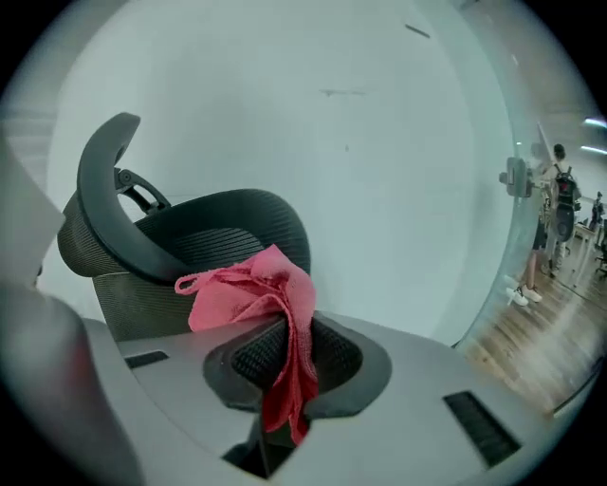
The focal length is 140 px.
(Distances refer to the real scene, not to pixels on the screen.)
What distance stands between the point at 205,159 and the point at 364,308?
418 mm

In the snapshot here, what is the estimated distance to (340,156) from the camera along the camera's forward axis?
20.5 centimetres

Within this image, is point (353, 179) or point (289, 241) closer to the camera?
point (289, 241)

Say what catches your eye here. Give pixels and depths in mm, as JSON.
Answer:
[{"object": "red cloth", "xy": [253, 292], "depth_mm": 105}]

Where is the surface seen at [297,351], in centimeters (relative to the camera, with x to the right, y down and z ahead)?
(-0.5, 8.1, 9.0)

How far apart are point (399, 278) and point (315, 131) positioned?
0.327 m

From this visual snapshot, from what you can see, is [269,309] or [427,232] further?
[427,232]

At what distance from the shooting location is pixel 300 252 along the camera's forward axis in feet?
0.401

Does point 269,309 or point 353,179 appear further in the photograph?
point 353,179

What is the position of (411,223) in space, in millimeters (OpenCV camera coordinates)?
(213, -34, 244)

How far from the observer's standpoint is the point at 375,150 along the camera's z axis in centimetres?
20.3

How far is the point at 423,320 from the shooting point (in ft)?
0.996

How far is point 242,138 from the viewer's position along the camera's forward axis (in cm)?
18.8

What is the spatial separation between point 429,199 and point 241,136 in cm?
36.6

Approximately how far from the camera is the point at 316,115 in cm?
18.2

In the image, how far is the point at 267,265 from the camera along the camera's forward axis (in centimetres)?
10.1

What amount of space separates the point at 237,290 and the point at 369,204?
0.232 meters

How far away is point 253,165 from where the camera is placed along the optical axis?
0.665 feet
